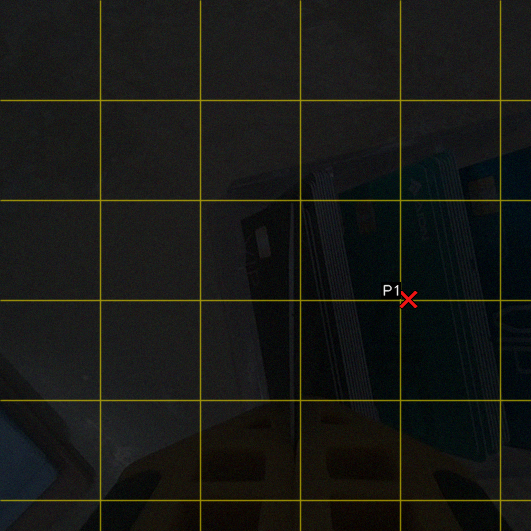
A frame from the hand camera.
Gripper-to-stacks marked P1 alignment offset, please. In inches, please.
1.3 to the right / 0.1 up

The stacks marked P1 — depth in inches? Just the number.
5.3

